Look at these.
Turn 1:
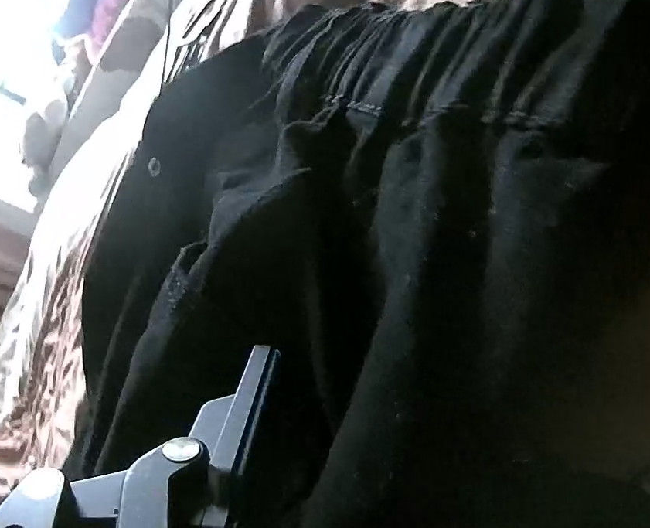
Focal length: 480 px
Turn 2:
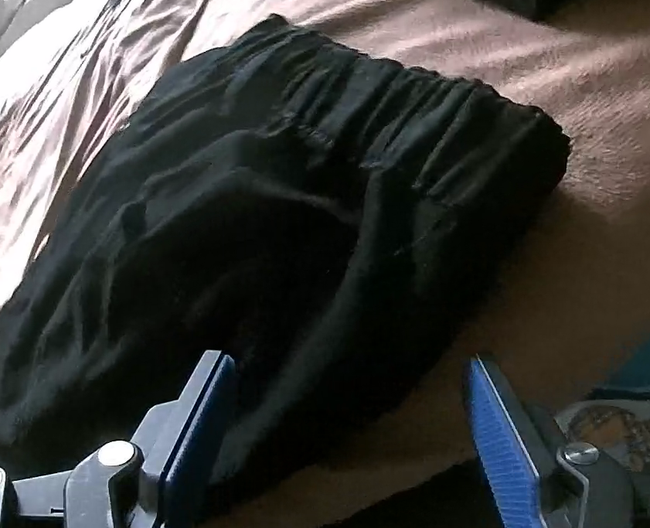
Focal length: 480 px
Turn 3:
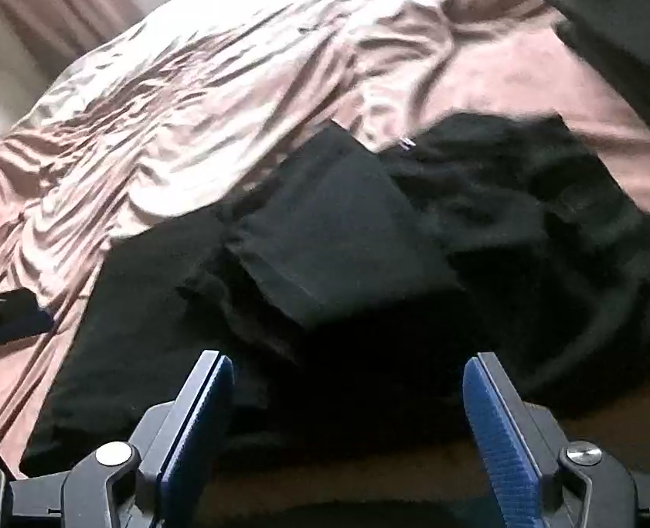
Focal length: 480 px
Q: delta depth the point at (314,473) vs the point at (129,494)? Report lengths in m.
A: About 0.19 metres.
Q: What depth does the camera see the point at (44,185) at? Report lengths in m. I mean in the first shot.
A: About 1.30 metres.
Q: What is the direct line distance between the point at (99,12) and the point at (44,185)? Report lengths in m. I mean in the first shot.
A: About 0.55 metres.
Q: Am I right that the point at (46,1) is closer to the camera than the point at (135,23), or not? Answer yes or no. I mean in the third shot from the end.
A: No.
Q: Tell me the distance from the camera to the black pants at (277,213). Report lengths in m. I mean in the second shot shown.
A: About 0.17 metres.
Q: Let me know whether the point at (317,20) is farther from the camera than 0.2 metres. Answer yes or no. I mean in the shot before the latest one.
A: Yes.
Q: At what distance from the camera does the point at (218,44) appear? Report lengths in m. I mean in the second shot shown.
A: About 0.38 metres.
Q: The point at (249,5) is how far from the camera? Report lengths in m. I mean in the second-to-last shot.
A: About 0.38 metres.
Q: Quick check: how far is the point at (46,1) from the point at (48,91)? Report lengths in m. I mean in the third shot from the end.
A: About 0.82 metres.
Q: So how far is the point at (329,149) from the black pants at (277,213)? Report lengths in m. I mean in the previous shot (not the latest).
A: About 0.03 metres.
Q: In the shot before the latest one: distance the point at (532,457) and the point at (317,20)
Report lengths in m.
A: About 0.30 metres.
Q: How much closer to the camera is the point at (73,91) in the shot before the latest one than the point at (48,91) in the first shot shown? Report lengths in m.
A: 0.71 metres.
